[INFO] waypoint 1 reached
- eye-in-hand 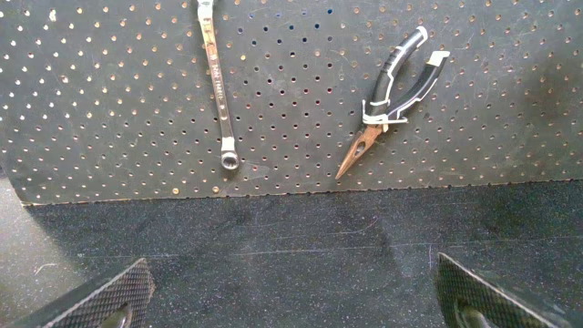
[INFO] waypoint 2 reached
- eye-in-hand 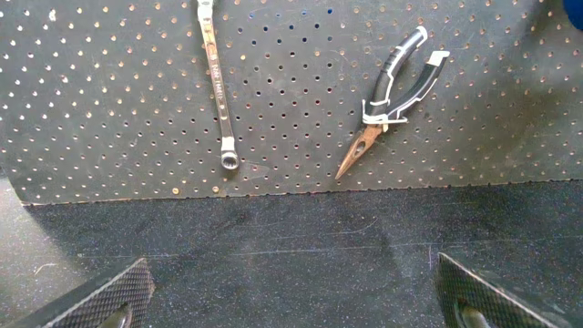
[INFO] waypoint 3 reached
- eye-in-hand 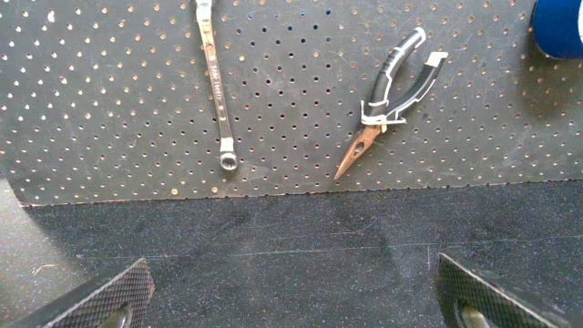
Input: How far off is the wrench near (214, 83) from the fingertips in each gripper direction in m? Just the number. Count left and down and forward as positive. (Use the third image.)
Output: [0.088, -0.014, 0.234]
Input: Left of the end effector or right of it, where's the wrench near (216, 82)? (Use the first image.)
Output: left
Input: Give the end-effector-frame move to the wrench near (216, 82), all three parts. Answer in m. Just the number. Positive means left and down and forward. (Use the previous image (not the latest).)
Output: [0.086, -0.014, 0.234]
